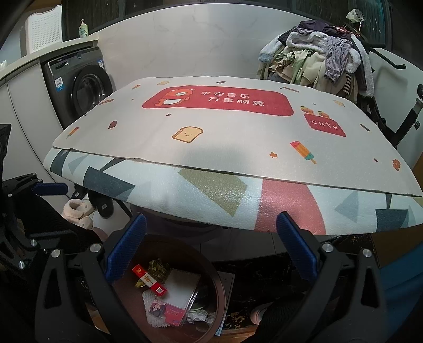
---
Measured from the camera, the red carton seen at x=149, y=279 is 277 mm away.
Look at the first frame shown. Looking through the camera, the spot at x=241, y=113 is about 313 mm away.
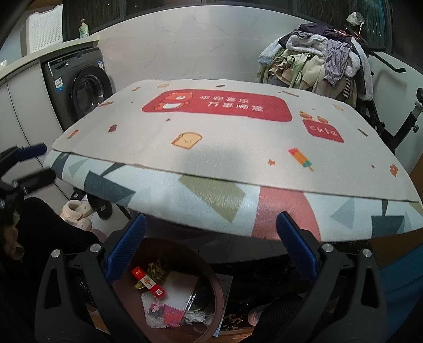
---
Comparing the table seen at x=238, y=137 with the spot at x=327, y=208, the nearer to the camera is the spot at x=327, y=208.
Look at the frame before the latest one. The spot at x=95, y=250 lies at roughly 61 mm from the camera.
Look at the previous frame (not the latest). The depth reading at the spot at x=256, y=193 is 177 mm.
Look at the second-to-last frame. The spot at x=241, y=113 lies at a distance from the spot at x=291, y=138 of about 116 mm.
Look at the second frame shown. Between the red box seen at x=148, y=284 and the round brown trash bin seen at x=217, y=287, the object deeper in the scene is the red box.
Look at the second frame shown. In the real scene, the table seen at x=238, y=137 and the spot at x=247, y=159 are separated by 58 mm, point to point.
